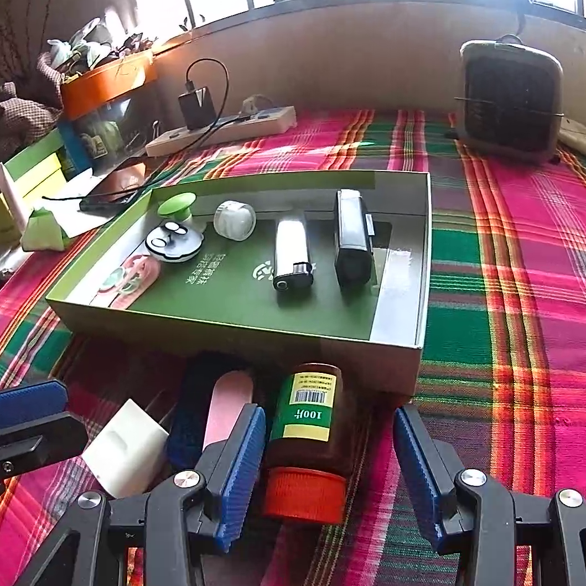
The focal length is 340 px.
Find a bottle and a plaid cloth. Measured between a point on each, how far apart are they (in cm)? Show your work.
Bottle: pixel (311, 449), depth ≈ 10.5 cm
Plaid cloth: pixel (578, 362), depth ≈ 14.0 cm
Gap across the image ≈ 13.6 cm
Depth gap = 14.0 − 10.5 = 3.5 cm
Total distance = √(gap across the image² + depth gap²) = √(13.6² + 3.5²) = 14.0 cm
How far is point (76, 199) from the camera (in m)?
0.319
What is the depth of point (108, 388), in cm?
16.9
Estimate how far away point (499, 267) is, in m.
0.192
